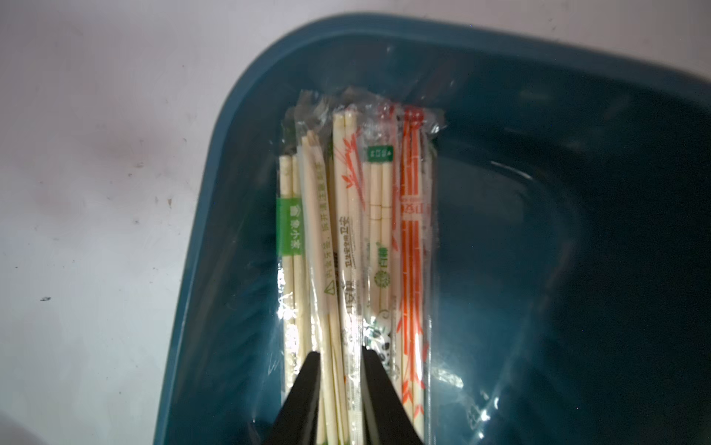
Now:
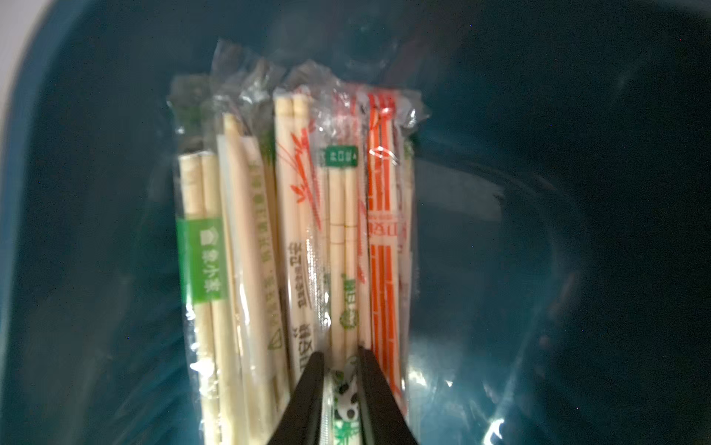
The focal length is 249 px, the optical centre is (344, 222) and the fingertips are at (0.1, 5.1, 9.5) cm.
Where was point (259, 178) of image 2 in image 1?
[321, 173]
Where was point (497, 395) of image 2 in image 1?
[506, 349]
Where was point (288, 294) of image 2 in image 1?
[339, 256]
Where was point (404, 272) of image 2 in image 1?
[427, 242]
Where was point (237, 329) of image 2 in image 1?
[308, 276]
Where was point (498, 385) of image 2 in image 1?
[509, 340]
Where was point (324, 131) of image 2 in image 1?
[367, 135]
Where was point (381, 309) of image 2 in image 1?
[409, 270]
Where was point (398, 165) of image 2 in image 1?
[424, 161]
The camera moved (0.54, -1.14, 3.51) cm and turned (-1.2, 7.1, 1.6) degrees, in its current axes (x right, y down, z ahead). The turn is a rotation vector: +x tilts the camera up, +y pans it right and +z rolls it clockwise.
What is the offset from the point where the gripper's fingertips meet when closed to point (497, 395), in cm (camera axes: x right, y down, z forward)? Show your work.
Match in image 1: (506, 349)
Lens distortion: small
Corrected for the turn = (506, 349) rotated by (1.2, -7.1, -1.6) degrees = (467, 330)
Shift in y = 330 - 395 = -65 px
Pixels from centre = 330 - 222 = 108 px
Depth = (focal length · move down - pixels from centre · move ahead) / shift = (249 · (-1.14) - 108 · 3.51) / (-65) = (-283.86 - 379.08) / (-65) = -662.94 / (-65) = 10.2 cm
Right of the camera ≈ 6.3 cm
Down from the camera ≈ 6.6 cm
From the fingertips = (right, down, depth) - fingertips = (6.3, 6.6, 10.2) - (0.1, 5.1, 9.5) = (6.2, 1.5, 0.7) cm
Between the fingers? no
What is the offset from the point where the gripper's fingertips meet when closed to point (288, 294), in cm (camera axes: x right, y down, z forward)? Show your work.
Match in image 1: (339, 256)
Lens distortion: small
Corrected for the turn = (339, 256) rotated by (1.2, -7.1, -1.6) degrees = (309, 252)
Shift in y = 252 - 294 = -42 px
Pixels from centre = 252 - 222 = 30 px
Depth = (focal length · move down - pixels from centre · move ahead) / shift = (249 · (-1.14) - 30 · 3.51) / (-42) = (-283.86 - 105.3) / (-42) = -389.16 / (-42) = 9.3 cm
Right of the camera ≈ -2.1 cm
Down from the camera ≈ 2.5 cm
From the fingertips = (right, down, depth) - fingertips = (-2.1, 2.5, 9.3) - (0.1, 5.1, 9.5) = (-2.2, -2.6, -0.2) cm
Between the fingers? no
